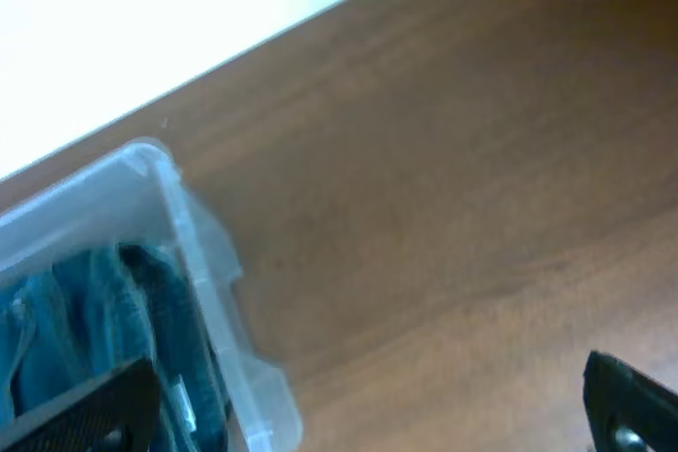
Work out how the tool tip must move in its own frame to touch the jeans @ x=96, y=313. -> 19.0 centimeters left, 11.0 centimeters down, 17.4 centimeters forward
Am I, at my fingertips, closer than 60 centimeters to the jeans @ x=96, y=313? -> yes
